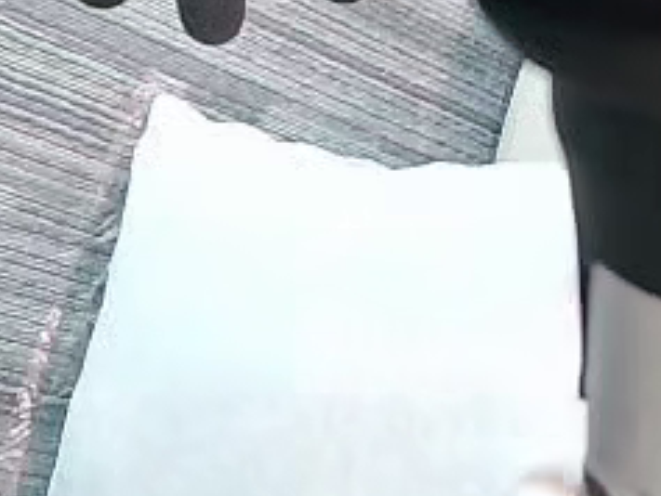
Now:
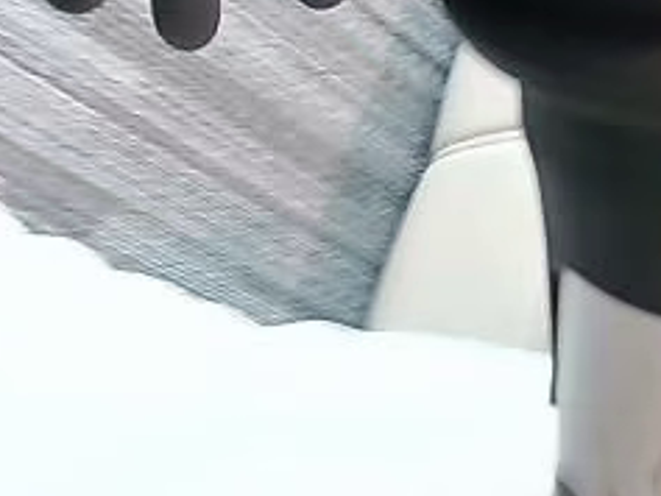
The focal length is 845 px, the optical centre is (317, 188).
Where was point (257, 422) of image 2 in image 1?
[412, 224]
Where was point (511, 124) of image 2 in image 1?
out of view
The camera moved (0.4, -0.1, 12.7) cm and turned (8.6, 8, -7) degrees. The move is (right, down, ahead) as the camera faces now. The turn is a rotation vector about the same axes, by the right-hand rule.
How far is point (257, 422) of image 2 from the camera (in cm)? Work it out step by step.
Match in image 1: (412, 224)
Lens distortion: small
Without the rotation = (412, 224) rotated by (-8.6, -8, 7) degrees = (281, 356)
Parallax in y = 356 - 422 = -66 px
Pixels from centre = 356 - 188 = 168 px
Depth = (focal length * move down - pixels from centre * move ahead) / parallax = (845 * (-0.1) - 168 * 12.7) / (-66) = (-84.5 - 2133.6) / (-66) = -2218.1 / (-66) = 33.6 cm
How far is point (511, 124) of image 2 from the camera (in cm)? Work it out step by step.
Match in image 1: out of view, so can't triangulate
Estimated depth ~ 55.3 cm
